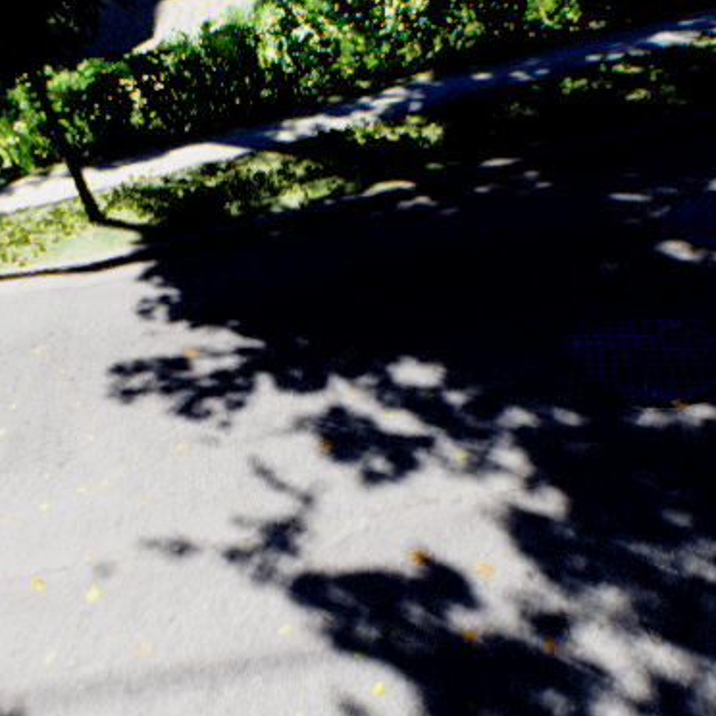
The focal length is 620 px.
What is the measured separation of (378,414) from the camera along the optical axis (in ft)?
16.2

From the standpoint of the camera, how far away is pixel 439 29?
1104 cm

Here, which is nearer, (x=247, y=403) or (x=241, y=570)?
(x=241, y=570)

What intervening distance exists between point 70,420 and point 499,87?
24.4ft

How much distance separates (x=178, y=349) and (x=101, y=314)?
133 centimetres

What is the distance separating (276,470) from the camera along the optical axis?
15.1 ft

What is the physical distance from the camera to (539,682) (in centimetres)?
327

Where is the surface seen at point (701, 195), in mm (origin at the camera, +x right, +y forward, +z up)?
(3240, 6843, 1488)

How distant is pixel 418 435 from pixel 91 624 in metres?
2.70

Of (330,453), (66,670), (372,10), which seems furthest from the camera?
(372,10)

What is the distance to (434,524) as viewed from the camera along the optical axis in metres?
4.10

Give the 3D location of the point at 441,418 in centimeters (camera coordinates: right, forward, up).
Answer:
(61, 485, -49)

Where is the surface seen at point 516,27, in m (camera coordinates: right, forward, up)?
(2.22, 10.36, 4.75)

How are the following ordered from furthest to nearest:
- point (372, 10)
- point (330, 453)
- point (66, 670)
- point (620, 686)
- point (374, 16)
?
point (374, 16)
point (372, 10)
point (330, 453)
point (66, 670)
point (620, 686)

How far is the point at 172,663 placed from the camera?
346 centimetres

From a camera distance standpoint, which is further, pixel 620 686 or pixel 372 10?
pixel 372 10

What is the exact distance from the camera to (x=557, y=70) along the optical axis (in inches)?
372

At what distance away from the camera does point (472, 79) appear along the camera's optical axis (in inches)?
389

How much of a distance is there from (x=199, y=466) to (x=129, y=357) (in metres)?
1.83

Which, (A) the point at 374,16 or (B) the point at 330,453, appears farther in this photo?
(A) the point at 374,16

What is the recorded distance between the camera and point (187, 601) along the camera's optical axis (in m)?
3.78

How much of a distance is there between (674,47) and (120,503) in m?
9.31

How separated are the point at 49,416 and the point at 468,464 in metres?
3.77
